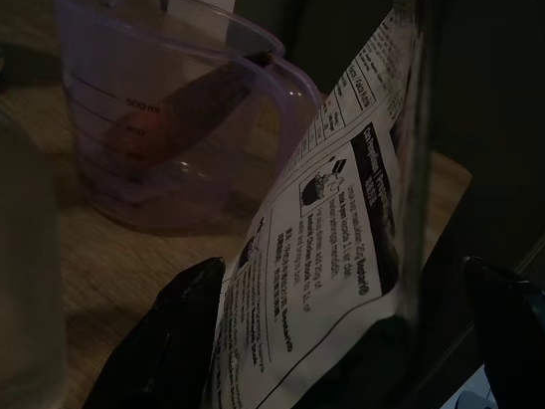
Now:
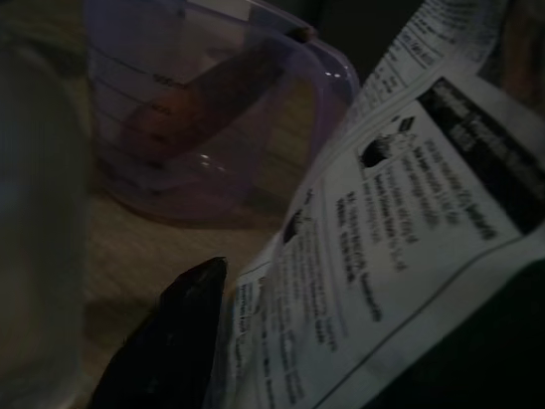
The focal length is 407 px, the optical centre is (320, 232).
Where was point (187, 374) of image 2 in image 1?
on the gripper
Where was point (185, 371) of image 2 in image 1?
on the gripper
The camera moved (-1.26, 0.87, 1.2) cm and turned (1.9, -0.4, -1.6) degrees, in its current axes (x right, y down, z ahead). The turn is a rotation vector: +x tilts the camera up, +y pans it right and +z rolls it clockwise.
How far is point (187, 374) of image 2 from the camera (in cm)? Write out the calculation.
Same point in image 1: it moves with the camera, so can't triangulate
Depth ≈ 7.4 cm
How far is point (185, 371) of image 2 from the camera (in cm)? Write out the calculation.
Same point in image 1: it moves with the camera, so can't triangulate
Depth ≈ 7.4 cm
